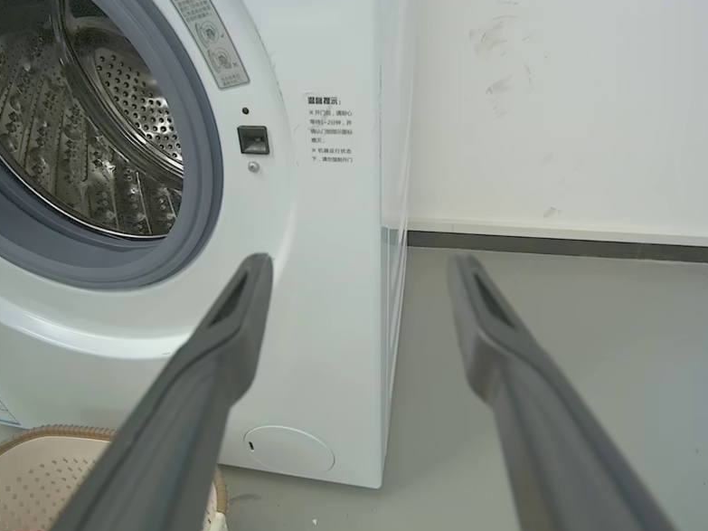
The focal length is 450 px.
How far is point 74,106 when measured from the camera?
28.77 inches

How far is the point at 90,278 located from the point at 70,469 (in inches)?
10.47

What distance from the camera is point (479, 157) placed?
2.976 ft

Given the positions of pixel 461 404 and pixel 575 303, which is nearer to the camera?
pixel 461 404

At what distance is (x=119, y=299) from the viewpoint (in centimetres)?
47.2

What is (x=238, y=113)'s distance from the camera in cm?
32.5

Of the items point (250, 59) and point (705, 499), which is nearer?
point (250, 59)

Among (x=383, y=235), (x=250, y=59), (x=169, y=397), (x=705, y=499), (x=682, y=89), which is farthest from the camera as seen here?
(x=682, y=89)

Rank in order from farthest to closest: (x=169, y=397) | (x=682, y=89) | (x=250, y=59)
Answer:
(x=682, y=89) > (x=250, y=59) > (x=169, y=397)

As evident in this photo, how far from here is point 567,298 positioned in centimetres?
88.2

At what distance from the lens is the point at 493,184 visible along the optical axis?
0.935 meters

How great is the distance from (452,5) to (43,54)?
0.681 m

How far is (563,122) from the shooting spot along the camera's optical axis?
2.732 feet

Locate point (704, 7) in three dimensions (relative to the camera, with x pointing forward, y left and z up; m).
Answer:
(0.682, -0.571, 0.419)

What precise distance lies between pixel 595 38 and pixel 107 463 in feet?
3.007

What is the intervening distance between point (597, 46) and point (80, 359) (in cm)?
91.6

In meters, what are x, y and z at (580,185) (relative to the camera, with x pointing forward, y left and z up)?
(0.898, -0.462, 0.164)

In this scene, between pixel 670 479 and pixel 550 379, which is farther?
pixel 670 479

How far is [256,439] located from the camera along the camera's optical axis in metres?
0.552

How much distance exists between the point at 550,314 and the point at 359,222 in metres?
0.641

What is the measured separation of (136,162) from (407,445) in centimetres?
65.4

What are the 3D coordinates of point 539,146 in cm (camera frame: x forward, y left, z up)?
(86.9, -36.6, 23.6)

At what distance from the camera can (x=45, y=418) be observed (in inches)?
24.52
